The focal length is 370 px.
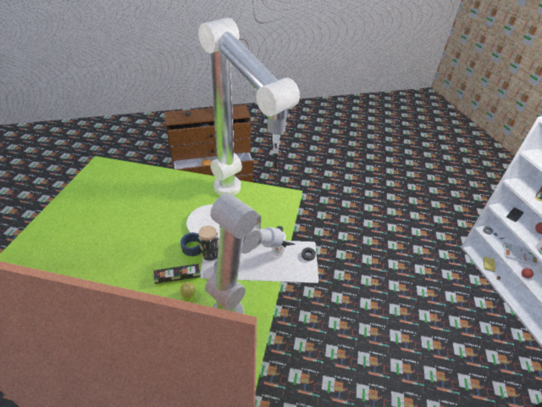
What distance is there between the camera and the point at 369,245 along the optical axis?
2.851m

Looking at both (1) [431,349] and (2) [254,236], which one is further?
(1) [431,349]

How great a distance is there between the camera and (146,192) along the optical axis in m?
1.884

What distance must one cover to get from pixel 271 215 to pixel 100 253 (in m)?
0.780

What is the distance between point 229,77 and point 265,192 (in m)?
0.633

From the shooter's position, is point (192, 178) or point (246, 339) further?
point (192, 178)

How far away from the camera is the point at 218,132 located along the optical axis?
1.666 metres

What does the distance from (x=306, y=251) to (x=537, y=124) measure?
5.233 feet

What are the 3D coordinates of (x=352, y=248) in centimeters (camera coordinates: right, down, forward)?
(62.3, 34.6, 282.0)

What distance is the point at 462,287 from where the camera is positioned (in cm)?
260.0

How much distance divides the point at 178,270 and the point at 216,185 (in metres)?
0.546

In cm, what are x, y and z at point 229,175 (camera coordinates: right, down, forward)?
(-20.2, -13.6, 182.1)

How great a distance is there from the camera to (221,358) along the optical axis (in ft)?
3.132

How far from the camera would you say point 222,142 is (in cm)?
169.4

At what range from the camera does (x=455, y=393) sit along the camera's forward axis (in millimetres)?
2070

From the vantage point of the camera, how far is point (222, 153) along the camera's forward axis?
1733mm

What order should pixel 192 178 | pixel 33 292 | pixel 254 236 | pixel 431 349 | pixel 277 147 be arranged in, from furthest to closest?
1. pixel 431 349
2. pixel 192 178
3. pixel 277 147
4. pixel 254 236
5. pixel 33 292
